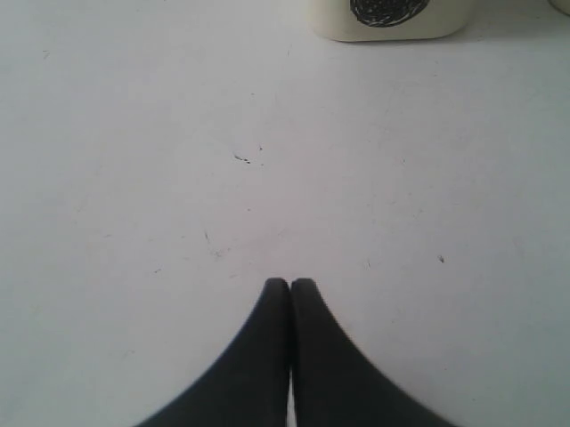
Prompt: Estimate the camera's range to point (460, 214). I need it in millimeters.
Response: 267 mm

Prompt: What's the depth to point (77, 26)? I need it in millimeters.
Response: 476 mm

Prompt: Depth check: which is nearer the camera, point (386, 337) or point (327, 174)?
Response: point (386, 337)

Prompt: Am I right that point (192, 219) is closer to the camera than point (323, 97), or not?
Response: yes

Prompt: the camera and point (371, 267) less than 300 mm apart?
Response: yes

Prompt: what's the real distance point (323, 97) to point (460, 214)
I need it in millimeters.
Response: 150 mm

